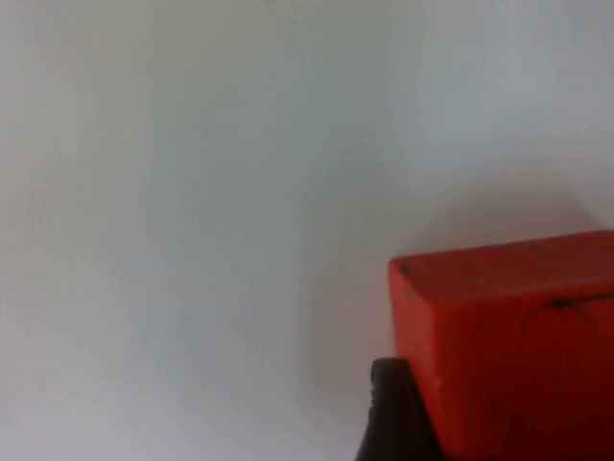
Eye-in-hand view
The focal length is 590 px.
> Depth estimate for the point at (119, 277), please. Measure in inches. Leave out the unit.
5.2
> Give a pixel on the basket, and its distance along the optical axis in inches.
basket not found
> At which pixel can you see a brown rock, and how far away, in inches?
not in frame
> Checking: how far is the point at (363, 331) from my camera right now (inches)? Leave out the unit.
5.2
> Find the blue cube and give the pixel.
no blue cube in this image
